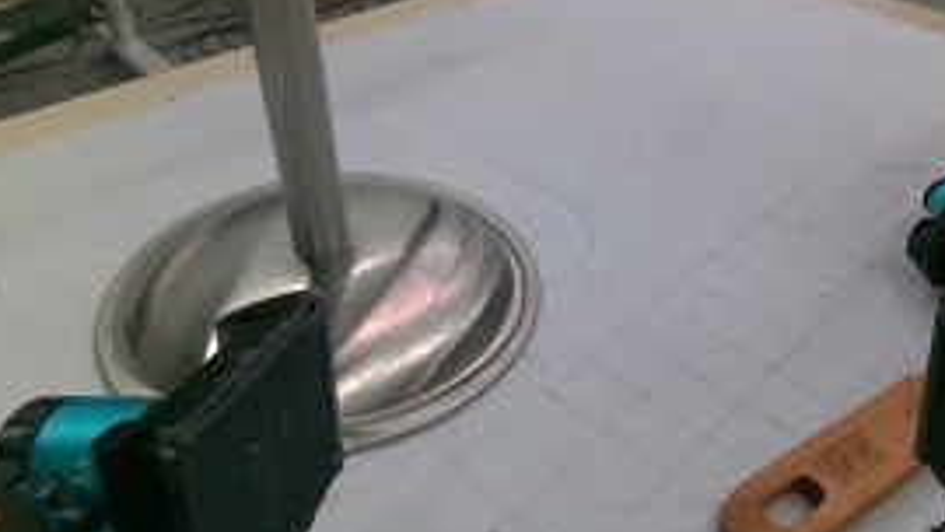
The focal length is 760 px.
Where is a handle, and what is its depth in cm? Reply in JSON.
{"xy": [845, 470], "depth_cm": 20.8}
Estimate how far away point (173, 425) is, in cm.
6.6
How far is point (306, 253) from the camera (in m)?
0.251
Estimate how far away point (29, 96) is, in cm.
162.7
